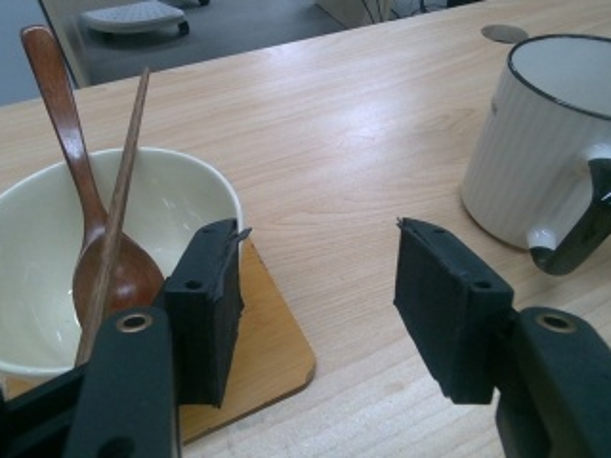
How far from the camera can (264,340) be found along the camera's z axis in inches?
8.23

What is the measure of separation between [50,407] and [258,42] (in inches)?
74.22

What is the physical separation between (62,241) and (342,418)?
0.536 feet

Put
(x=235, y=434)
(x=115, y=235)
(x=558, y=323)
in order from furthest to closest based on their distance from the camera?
(x=235, y=434) → (x=115, y=235) → (x=558, y=323)

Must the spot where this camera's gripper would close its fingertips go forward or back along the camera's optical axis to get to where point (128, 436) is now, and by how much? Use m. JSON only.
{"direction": "back", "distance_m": 0.067}

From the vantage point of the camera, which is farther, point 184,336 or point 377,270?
point 377,270

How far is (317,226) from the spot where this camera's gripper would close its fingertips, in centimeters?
15.4

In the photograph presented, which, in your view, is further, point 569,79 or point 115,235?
point 569,79

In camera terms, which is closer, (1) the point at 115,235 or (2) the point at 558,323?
(2) the point at 558,323

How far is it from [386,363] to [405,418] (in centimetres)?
2.7

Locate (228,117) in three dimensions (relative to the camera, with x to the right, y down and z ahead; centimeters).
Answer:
(-6.6, -9.5, 35.0)

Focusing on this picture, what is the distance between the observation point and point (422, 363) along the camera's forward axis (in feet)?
0.683

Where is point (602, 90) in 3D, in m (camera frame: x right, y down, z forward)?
(0.169, -0.079, 0.247)

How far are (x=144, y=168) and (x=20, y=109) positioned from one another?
238mm

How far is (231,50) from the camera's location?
1704mm

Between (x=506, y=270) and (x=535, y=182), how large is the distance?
56 millimetres

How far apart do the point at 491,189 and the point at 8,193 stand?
0.253 metres

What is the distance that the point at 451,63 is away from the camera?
1.372 ft

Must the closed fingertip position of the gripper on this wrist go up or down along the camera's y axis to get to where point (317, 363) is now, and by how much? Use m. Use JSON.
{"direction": "down", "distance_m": 0.059}

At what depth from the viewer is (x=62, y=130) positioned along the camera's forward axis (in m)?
0.197

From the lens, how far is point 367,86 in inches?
15.16

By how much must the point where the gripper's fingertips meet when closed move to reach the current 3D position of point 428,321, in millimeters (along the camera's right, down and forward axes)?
(24, 12, -26)

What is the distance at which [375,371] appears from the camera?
20.5 centimetres

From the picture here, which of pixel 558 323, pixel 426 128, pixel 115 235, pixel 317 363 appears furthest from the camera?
pixel 426 128

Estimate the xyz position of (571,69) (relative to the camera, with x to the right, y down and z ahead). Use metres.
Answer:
(0.153, -0.092, 0.247)

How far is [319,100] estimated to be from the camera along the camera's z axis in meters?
0.369

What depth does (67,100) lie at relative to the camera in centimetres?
20.2
